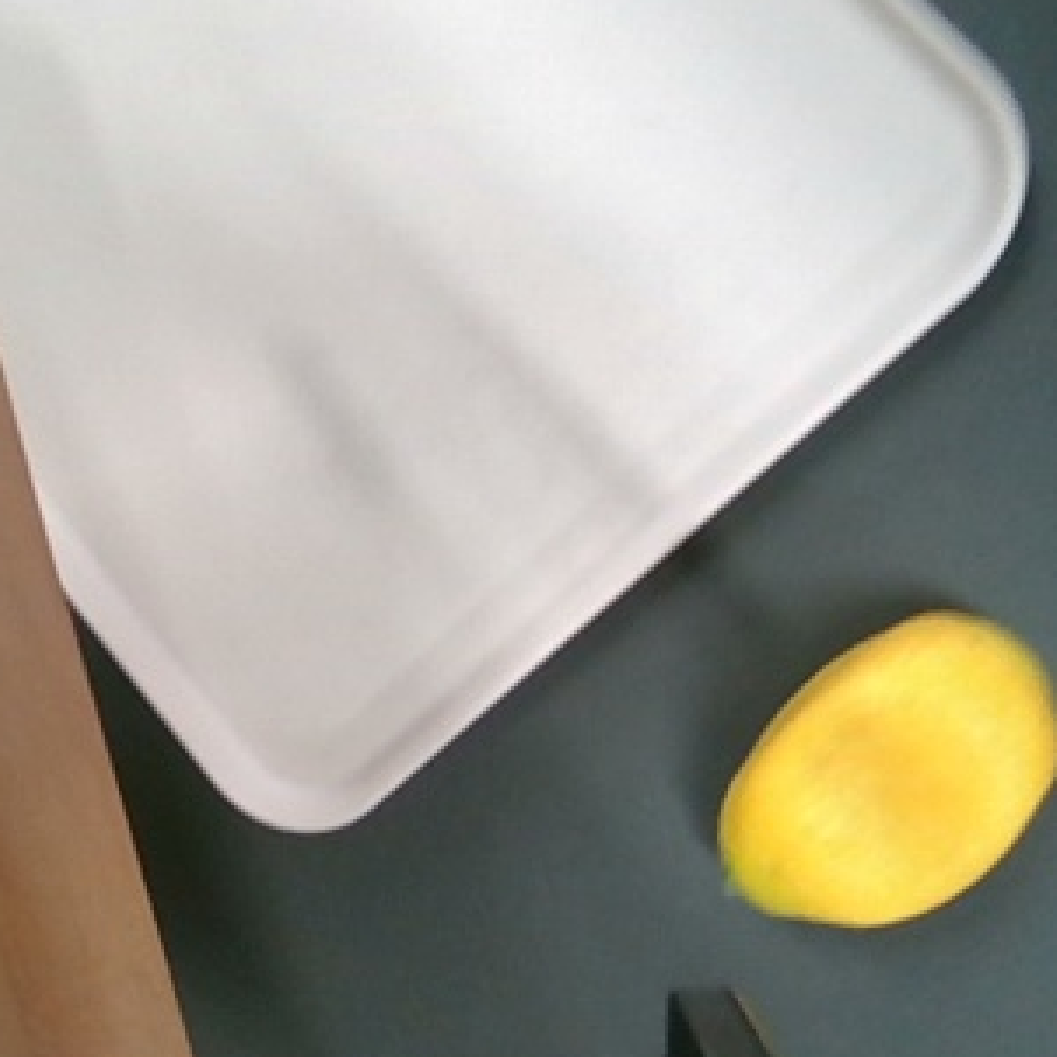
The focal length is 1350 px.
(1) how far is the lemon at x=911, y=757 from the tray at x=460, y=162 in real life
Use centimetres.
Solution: 18.5
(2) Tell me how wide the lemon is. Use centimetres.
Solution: 5.5
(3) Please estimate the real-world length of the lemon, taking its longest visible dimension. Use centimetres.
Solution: 8.4
